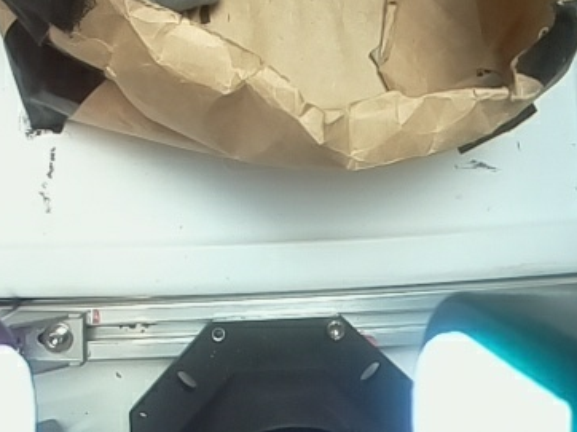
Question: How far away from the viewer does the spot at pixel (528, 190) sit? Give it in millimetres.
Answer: 302

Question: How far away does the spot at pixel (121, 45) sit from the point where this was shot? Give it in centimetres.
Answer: 16.7

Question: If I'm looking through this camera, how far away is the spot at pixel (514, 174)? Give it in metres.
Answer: 0.301

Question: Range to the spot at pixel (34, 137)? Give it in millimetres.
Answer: 269

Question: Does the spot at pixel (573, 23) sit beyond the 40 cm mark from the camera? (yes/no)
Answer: No

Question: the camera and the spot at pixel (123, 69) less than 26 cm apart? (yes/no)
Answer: Yes

